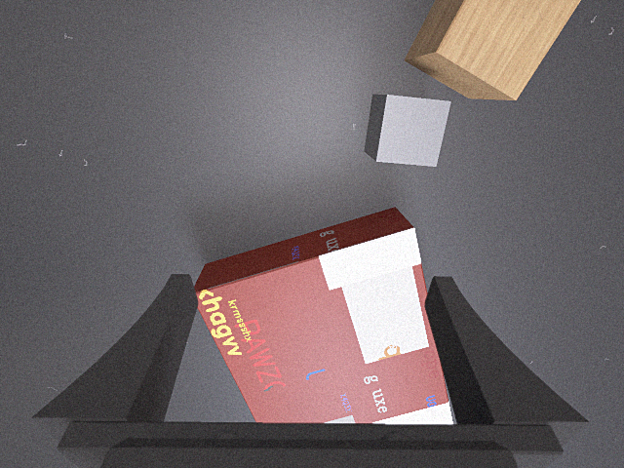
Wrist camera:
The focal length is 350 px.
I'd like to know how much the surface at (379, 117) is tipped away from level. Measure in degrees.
Roughly 89°
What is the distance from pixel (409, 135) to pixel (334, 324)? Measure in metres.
Roughly 0.112 m
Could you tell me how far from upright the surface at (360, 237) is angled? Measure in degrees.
Roughly 0°
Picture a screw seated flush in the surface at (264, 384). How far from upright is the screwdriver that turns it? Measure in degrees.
Roughly 0°
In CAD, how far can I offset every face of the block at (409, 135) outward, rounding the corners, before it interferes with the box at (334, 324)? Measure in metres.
Roughly 0.032 m
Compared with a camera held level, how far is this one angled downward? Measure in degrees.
Roughly 68°
